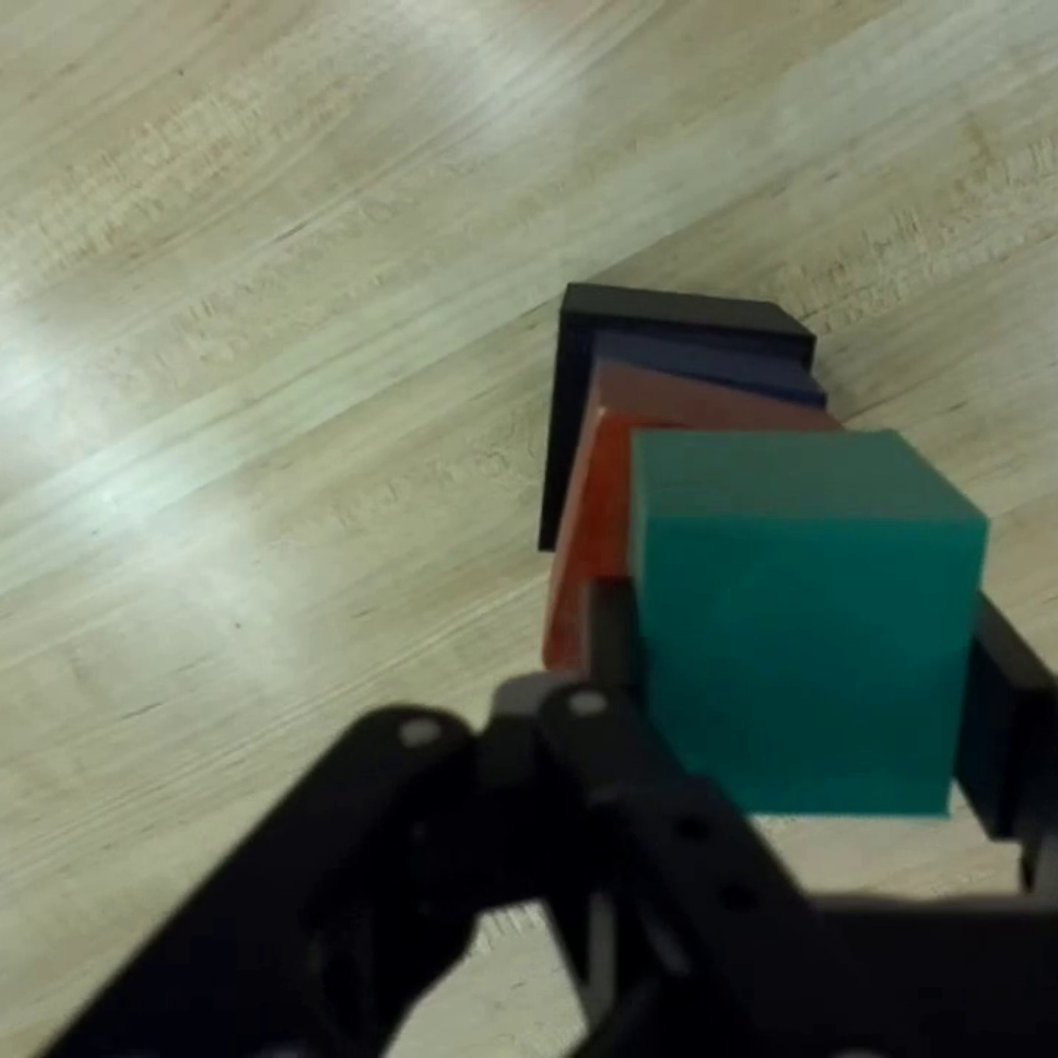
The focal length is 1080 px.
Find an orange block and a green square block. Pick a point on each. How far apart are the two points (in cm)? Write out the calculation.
Orange block: at (638, 398), depth ≈ 19.6 cm
Green square block: at (807, 541), depth ≈ 14.0 cm
Offset in the image plane ≈ 3.2 cm
Depth offset = 19.6 - 14.0 = 5.6 cm
Distance = √(offset in the image plane² + depth offset²) = √(3.2² + 5.6²) = 6.4 cm
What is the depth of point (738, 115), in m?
0.319
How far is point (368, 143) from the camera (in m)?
0.327
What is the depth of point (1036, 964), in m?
0.088
